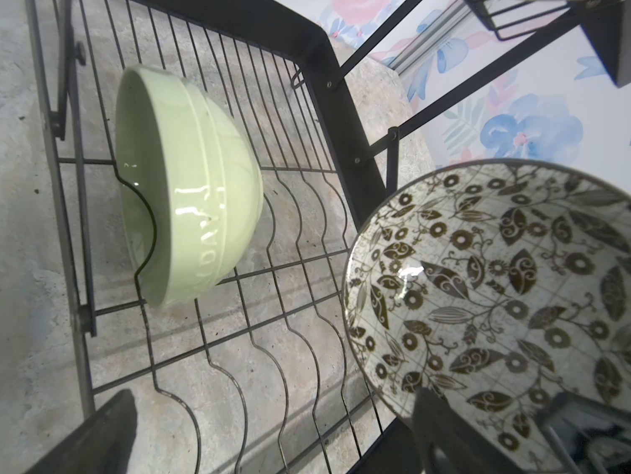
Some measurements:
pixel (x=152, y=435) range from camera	15.9 centimeters
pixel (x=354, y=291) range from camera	15.8 centimeters
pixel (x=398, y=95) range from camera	64.9 centimeters
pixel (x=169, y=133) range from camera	9.9 centimeters
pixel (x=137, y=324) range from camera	17.2 centimeters
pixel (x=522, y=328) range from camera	15.3 centimeters
